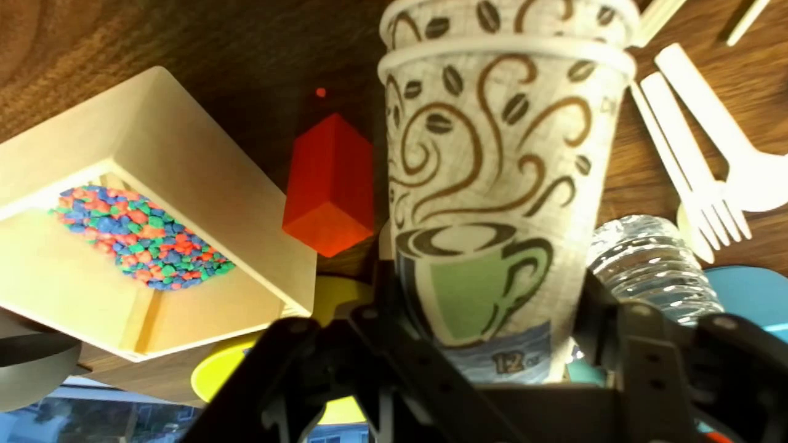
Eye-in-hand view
<question>Does the width of the red block exceed 1.7 centimetres? Write 1 for yes and 0 for no.</question>
<answer>1</answer>
<question>Depth reading at the outer cup at (502, 102)? Spell it out.</question>
<answer>eleven centimetres</answer>
<question>What's the overall length of the red block? Spell it out.</question>
<answer>seven centimetres</answer>
<question>Distance of the wooden box at (138, 140) relative to the red block at (329, 213)? Spell it out.</question>
<answer>eight centimetres</answer>
<question>Let me know the depth of the wooden box. Spell it out.</question>
<answer>seventeen centimetres</answer>
